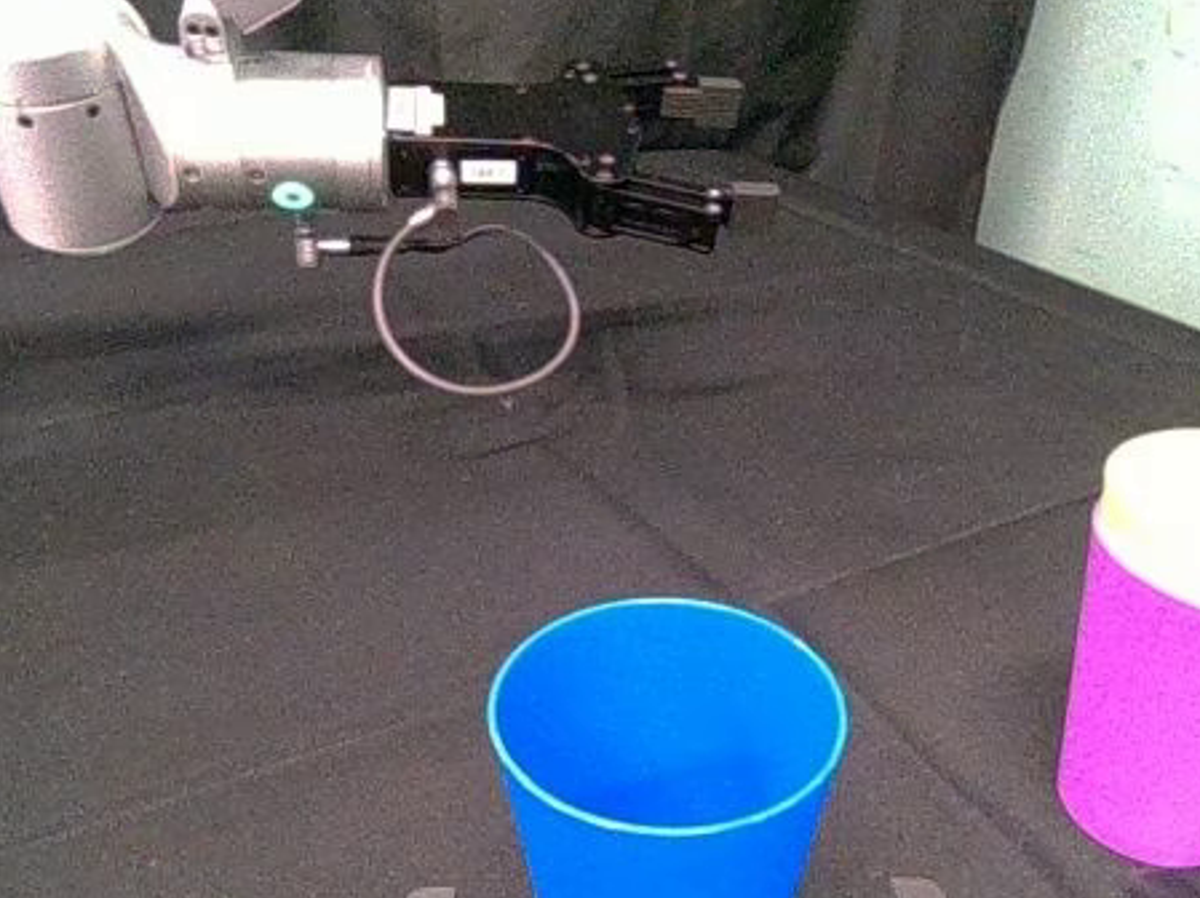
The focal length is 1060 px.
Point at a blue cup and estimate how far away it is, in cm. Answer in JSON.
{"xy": [664, 728], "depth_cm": 22.8}
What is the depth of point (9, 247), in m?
0.688
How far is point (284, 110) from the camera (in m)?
0.374
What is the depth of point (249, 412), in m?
0.480
